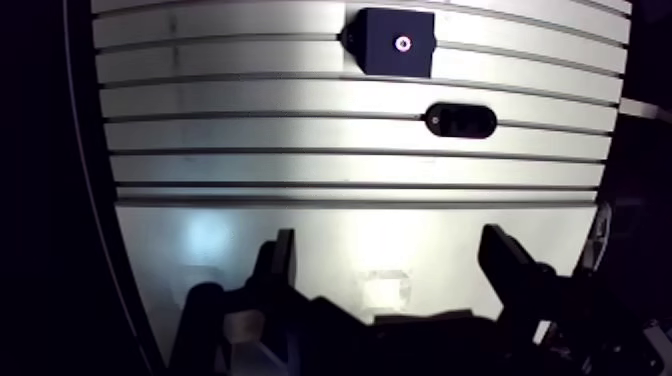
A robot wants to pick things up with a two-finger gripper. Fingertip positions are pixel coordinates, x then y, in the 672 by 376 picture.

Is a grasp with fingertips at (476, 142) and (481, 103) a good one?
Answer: Yes

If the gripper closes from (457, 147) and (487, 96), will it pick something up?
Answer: Yes

